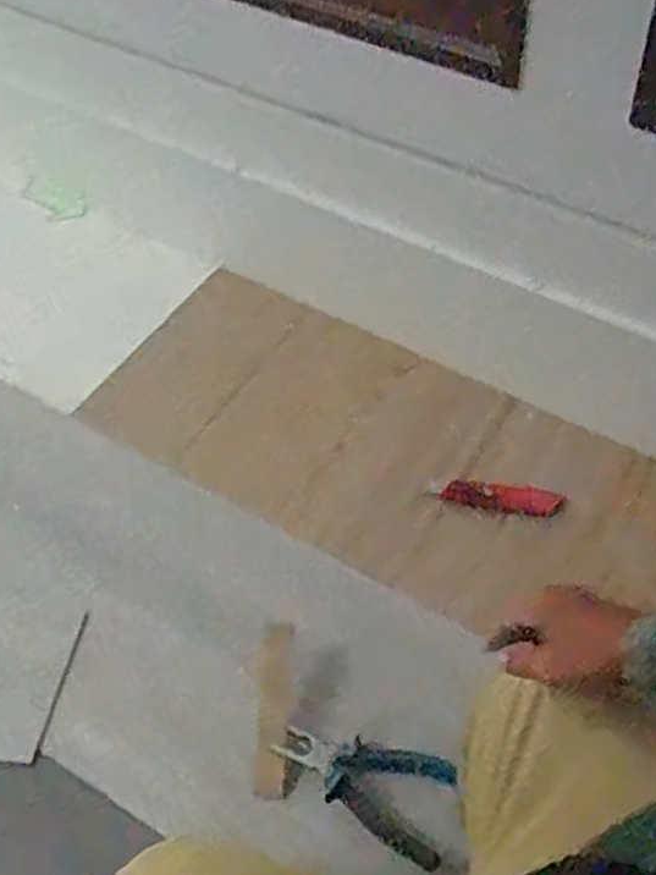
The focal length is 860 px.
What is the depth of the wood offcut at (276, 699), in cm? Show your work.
Edge pixels: (276, 622), (272, 799)
Physical size parallel to the image plane: about 16.6 cm
Size in the image = sqrt((276 - 272)^2 + (799 - 622)^2) = 177 px
Depth = focal length * physical size / size in the image = 860 * 16.6 / 177 = 80.7 cm
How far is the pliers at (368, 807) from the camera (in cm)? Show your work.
Edge pixels: (285, 771), (462, 868)
Physical size parallel to the image plane: about 18.3 cm
Size in the image = sqrt((462 - 285)^2 + (868 - 771)^2) = 202 px
Depth = focal length * physical size / size in the image = 860 * 18.3 / 202 = 77.9 cm
